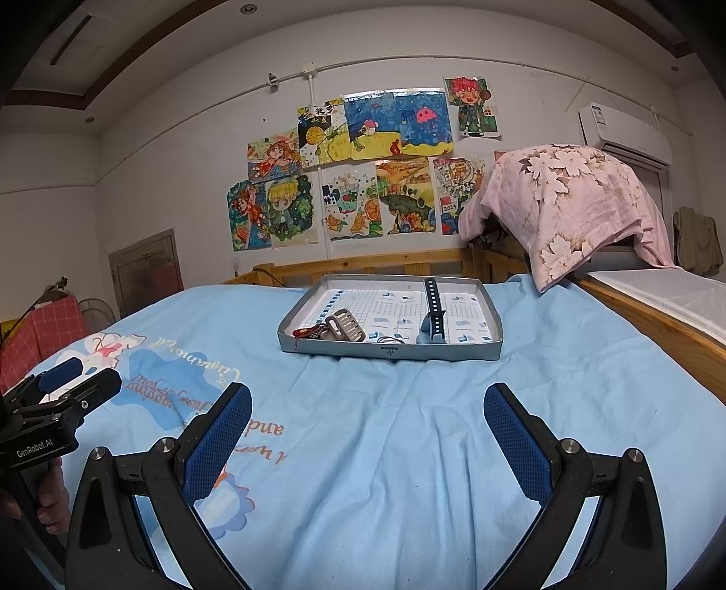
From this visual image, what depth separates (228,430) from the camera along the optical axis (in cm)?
8.2

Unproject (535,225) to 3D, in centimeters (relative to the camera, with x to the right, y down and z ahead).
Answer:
(37.6, -17.6, 51.3)

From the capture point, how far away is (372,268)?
4.287ft

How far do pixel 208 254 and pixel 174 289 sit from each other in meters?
0.412

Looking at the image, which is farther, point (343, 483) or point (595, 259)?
point (595, 259)

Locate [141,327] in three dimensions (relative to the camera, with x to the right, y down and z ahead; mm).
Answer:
(-476, 47, 453)

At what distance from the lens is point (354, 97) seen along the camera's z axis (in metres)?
1.109

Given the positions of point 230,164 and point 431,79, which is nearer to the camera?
point 431,79

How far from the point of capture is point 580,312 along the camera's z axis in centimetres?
34.8

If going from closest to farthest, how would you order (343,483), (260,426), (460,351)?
(343,483)
(260,426)
(460,351)

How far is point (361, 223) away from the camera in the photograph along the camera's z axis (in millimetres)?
1297

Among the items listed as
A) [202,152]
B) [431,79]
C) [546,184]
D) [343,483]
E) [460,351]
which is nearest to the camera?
[343,483]

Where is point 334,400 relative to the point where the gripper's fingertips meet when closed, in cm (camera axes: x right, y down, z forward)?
(-3.8, 7.7, 19.3)

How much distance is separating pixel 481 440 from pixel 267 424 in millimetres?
229

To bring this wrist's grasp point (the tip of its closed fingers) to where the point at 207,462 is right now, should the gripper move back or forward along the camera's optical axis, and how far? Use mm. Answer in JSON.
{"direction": "back", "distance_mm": 64}

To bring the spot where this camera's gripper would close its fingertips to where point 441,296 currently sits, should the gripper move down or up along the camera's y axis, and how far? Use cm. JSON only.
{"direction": "up", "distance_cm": 5.7}

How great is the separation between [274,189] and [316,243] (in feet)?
1.213

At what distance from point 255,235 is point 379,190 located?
685mm

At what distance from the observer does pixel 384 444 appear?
0.246 m

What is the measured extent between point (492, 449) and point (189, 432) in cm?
22.4

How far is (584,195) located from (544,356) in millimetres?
430

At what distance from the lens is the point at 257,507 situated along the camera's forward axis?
158 mm

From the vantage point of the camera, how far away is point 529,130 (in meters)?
1.038

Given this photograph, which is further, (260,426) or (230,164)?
(230,164)

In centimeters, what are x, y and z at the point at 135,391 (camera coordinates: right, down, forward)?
(-31.5, 11.7, 27.3)

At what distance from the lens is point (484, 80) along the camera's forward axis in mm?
986

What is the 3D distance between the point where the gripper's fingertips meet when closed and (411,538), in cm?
12.9
